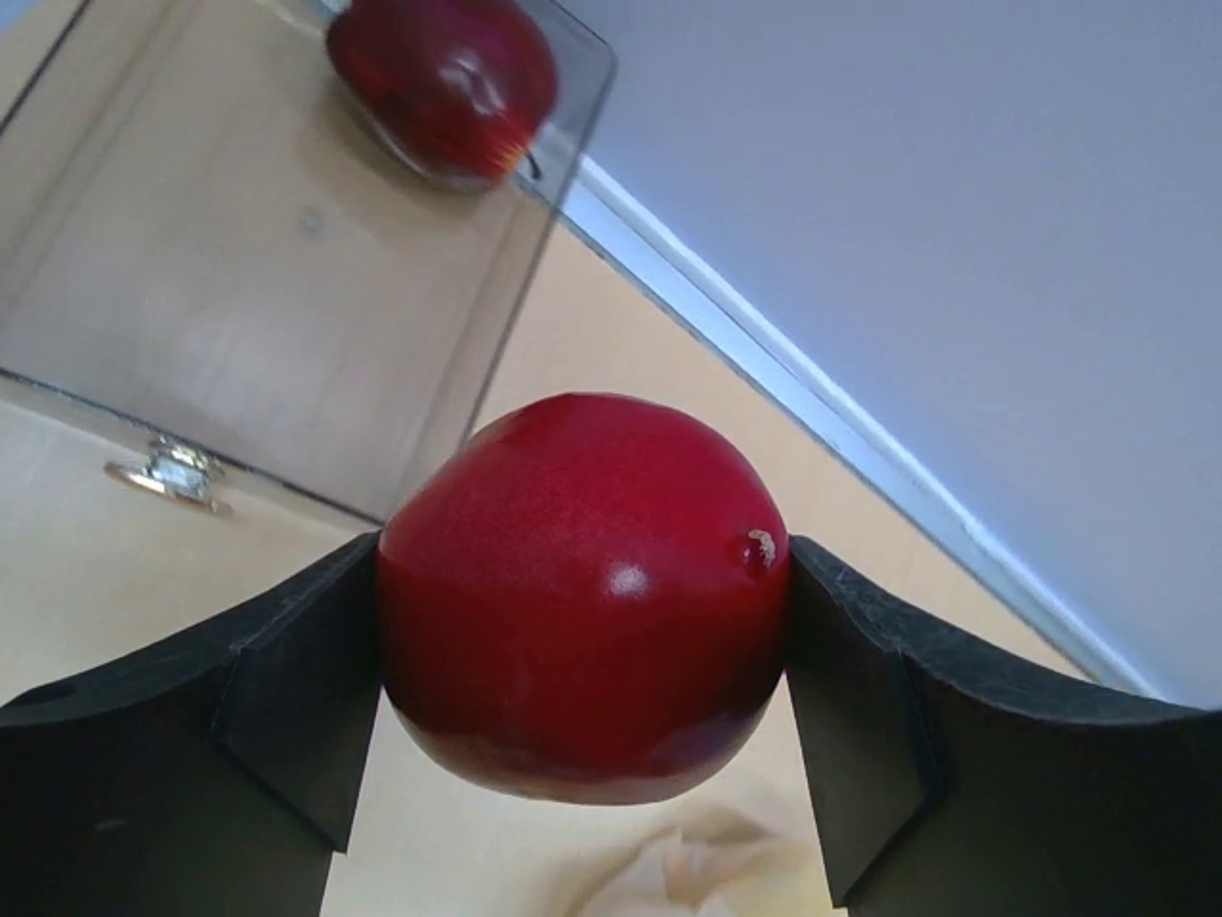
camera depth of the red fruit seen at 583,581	108 millimeters
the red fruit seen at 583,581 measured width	66 millimeters
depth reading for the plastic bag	400 millimeters
